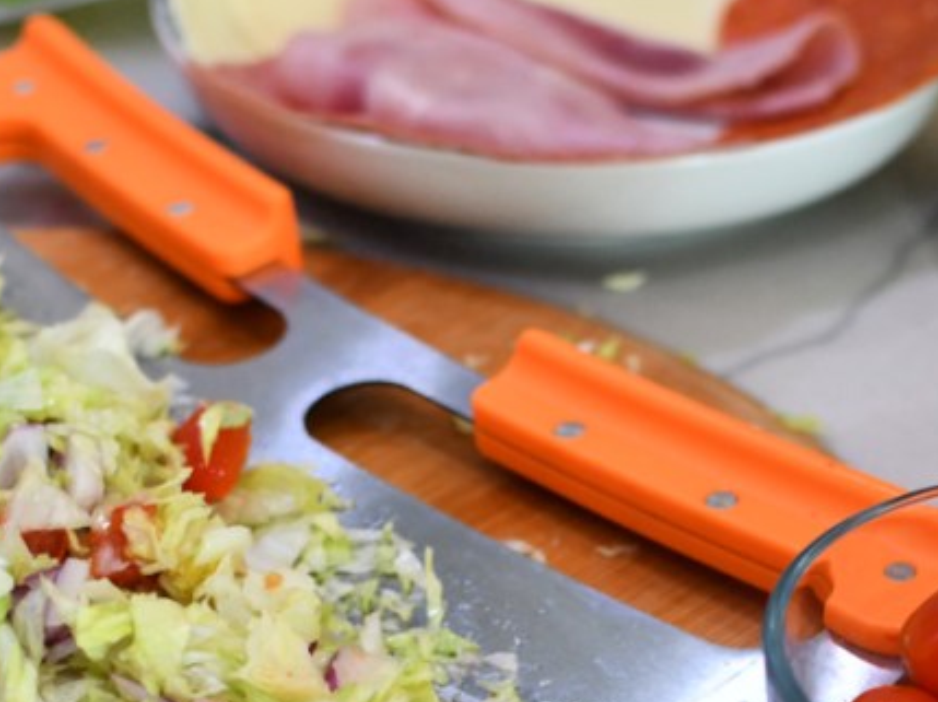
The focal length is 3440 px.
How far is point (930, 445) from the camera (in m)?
0.825
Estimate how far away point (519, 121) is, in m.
0.862
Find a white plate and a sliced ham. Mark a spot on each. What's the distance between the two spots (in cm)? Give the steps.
White plate: pixel (556, 186), depth ≈ 85.3 cm
Sliced ham: pixel (536, 71), depth ≈ 88.3 cm
Difference across the image ≈ 3.4 cm
Depth difference = 88.3 − 85.3 = 3.0 cm
Distance = √(difference across the image² + depth difference²) = √(3.4² + 3.0²) = 4.5 cm
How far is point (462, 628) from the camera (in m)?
0.717
